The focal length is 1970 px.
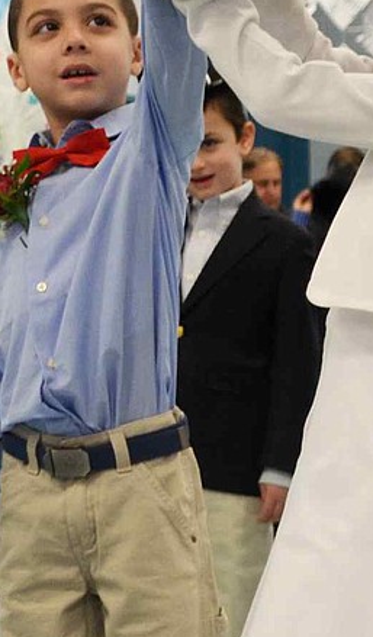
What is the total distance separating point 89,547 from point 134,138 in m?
0.50

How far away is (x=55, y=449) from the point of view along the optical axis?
7.87ft

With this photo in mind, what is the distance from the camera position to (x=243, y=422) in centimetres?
363

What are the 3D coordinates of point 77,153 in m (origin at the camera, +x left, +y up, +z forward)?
(0.14, 0.21, 2.48)

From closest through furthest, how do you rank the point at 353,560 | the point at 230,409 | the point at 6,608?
1. the point at 353,560
2. the point at 6,608
3. the point at 230,409

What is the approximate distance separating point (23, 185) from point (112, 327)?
254mm

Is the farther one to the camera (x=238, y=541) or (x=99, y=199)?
(x=238, y=541)

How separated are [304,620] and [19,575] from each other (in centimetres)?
47

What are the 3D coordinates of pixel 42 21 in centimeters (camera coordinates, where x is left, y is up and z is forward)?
(18, 37, 251)

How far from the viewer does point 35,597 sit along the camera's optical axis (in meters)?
2.41

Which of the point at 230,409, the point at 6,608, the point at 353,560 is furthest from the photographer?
the point at 230,409

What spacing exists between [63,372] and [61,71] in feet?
1.29

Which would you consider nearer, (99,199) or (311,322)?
(99,199)

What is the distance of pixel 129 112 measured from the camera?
2.50 m

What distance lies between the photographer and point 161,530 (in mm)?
2361

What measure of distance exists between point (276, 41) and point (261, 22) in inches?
6.0

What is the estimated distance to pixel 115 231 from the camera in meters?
2.39

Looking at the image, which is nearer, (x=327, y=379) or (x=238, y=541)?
(x=327, y=379)

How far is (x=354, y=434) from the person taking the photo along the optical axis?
212 centimetres

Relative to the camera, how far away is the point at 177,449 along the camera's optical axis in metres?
2.42

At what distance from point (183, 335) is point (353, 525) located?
5.16 ft

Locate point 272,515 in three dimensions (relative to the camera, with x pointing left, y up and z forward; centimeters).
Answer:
(-15, -36, 356)

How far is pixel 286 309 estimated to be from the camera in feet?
12.0
